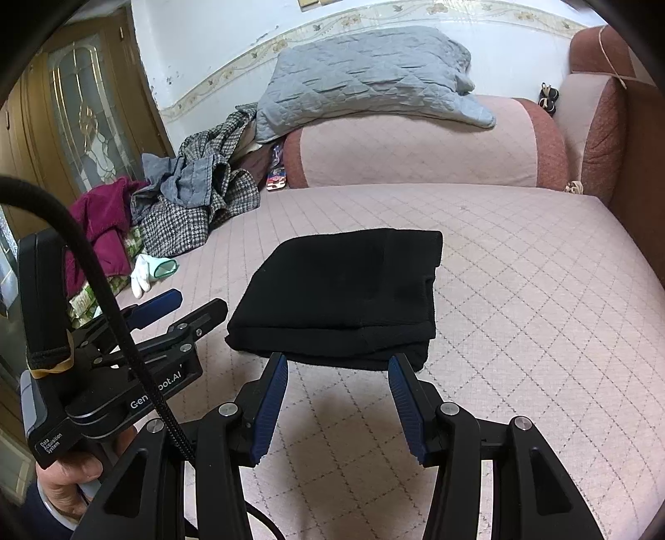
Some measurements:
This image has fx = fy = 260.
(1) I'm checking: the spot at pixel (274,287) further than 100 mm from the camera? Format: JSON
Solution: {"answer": true}
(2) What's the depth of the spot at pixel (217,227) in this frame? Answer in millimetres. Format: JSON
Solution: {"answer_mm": 603}
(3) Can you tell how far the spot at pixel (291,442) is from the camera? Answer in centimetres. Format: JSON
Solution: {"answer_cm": 18.0}
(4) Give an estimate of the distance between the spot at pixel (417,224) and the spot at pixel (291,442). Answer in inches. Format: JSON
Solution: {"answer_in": 13.7}
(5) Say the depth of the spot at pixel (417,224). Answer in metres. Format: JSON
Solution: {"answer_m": 0.380}
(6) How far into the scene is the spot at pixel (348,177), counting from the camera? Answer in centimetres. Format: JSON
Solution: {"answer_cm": 63.1}
